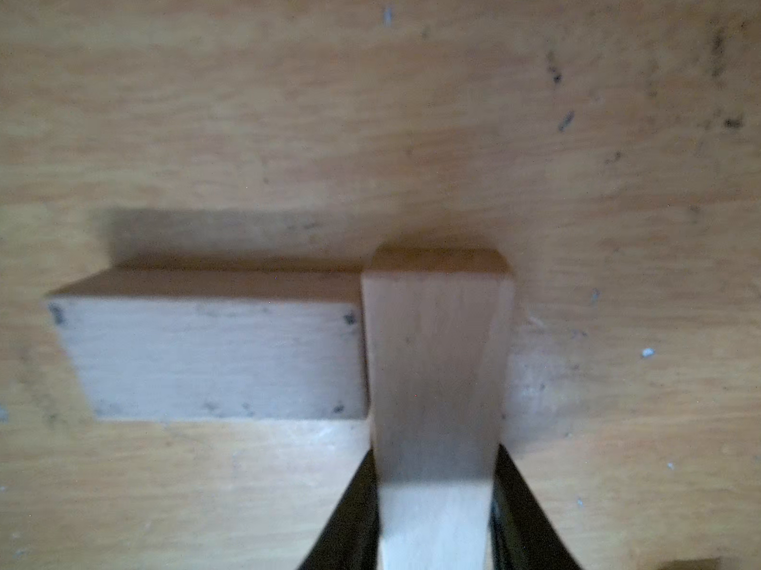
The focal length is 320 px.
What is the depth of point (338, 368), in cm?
6.7
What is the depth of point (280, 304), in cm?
6.2
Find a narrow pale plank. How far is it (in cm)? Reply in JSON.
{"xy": [187, 346], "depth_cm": 6.5}
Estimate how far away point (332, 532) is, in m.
0.065
